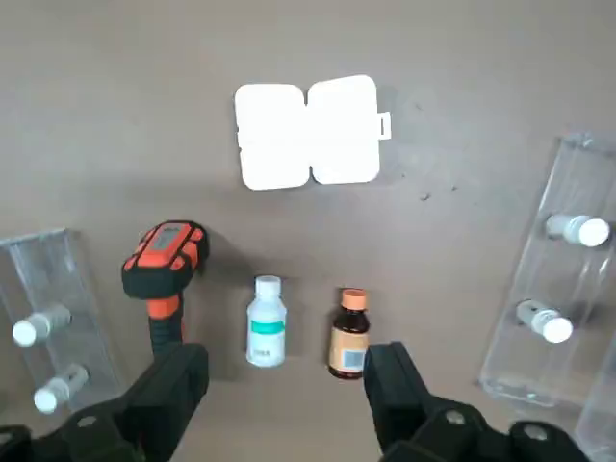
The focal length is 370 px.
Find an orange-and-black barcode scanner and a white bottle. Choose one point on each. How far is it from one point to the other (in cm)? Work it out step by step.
Orange-and-black barcode scanner: at (171, 250), depth ≈ 38.1 cm
White bottle: at (266, 312), depth ≈ 41.8 cm
Gap in the image plane ≈ 11.6 cm
Depth gap = 41.8 - 38.1 = 3.7 cm
Distance = √(gap in the image plane² + depth gap²) = √(11.6² + 3.7²) = 12.2 cm
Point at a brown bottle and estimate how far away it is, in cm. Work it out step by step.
Location: (349, 331)
Edges: (332, 332), (368, 335)
Apparent size = √((368 - 332)² + (335 - 332)²) = 36 px
Actual size ≈ 4.0 cm
Depth = focal length · actual size / apparent size = 370 · 4.0 / 36 = 41.1 cm
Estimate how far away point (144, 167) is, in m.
0.44
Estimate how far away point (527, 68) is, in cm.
39.9
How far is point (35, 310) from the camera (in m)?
0.47
